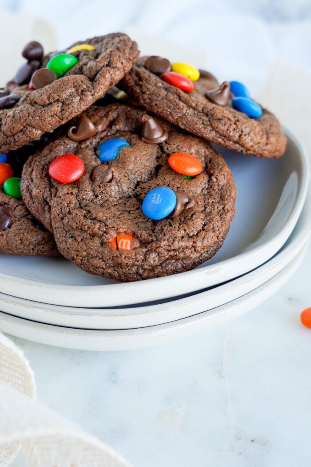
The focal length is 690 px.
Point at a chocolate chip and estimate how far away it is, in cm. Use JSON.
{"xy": [82, 129], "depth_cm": 26.2}
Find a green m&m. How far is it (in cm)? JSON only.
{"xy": [62, 64], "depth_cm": 26.3}
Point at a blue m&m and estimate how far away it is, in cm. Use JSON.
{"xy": [110, 149], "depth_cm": 26.1}
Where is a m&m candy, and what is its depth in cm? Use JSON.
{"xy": [66, 168], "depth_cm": 25.2}
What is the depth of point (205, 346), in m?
0.253
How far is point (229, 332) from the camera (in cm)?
25.9
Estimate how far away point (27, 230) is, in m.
0.257
